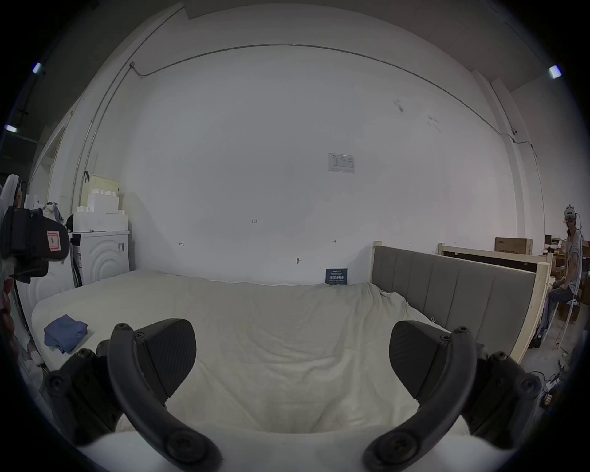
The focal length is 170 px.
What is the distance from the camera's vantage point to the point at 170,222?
1257mm

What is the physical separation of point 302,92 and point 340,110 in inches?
15.99

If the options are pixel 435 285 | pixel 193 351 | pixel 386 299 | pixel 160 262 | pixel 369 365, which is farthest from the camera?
pixel 160 262

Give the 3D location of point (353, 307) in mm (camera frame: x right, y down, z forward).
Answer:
(294, 361, 807)

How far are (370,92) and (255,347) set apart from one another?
7.411 feet

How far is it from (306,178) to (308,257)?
2.001 feet

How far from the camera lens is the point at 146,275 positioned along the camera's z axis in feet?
3.313

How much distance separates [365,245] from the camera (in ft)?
4.422

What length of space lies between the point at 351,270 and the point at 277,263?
59.8 cm

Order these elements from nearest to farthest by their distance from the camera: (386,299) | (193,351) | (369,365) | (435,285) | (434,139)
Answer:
(193,351), (369,365), (435,285), (386,299), (434,139)

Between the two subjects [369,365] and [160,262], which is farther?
[160,262]

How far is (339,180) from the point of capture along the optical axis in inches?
52.18

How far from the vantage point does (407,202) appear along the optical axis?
4.485 ft

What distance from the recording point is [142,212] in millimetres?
1237

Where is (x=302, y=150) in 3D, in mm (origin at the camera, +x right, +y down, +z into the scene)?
(62, -691, 1303)

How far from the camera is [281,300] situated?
92.9 cm

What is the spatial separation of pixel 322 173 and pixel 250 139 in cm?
65.9

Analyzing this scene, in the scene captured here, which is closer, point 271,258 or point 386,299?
point 386,299

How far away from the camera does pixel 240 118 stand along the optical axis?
1.264 metres

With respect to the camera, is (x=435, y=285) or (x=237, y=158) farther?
(x=237, y=158)

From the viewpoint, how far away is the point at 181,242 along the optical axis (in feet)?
4.152

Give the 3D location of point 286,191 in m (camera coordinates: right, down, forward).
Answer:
(-0.069, -0.341, 1.305)

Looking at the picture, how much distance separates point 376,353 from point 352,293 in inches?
23.34
